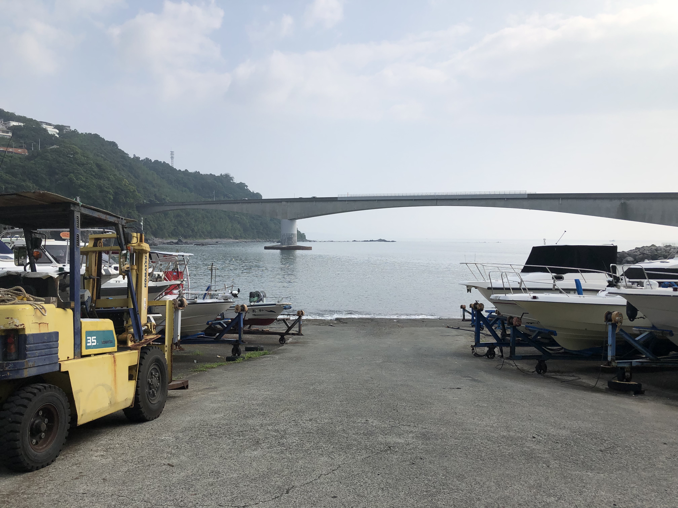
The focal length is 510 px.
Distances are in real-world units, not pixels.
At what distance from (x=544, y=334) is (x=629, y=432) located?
6949mm

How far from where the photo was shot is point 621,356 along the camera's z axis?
37.8 ft

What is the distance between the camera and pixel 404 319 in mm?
23344

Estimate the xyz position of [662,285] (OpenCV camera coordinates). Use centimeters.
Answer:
(719, 71, 1137)

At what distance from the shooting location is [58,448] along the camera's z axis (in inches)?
183

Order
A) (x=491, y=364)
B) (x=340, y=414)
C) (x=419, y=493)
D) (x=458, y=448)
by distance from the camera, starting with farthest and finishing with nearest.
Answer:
(x=491, y=364) → (x=340, y=414) → (x=458, y=448) → (x=419, y=493)

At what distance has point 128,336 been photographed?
608 cm

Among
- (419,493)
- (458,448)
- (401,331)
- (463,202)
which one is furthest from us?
(463,202)

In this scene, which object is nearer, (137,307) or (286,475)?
(286,475)

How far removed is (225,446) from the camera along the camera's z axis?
517 cm

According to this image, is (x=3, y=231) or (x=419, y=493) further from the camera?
(x=3, y=231)

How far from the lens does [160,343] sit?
30.3 feet

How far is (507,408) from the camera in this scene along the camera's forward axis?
691 centimetres

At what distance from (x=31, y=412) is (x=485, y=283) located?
14.1 m

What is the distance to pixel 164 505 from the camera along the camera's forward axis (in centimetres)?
390

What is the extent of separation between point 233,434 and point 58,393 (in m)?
1.81

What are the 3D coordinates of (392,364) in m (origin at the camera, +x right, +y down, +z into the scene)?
(1.15, 2.39, 11.02)

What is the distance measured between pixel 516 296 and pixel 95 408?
9.63 m

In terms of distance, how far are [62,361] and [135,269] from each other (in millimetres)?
2149

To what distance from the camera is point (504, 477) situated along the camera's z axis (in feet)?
14.8

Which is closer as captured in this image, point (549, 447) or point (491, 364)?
point (549, 447)

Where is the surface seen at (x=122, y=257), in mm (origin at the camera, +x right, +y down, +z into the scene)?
(-2530, 38, 5984)

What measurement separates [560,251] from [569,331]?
642 cm
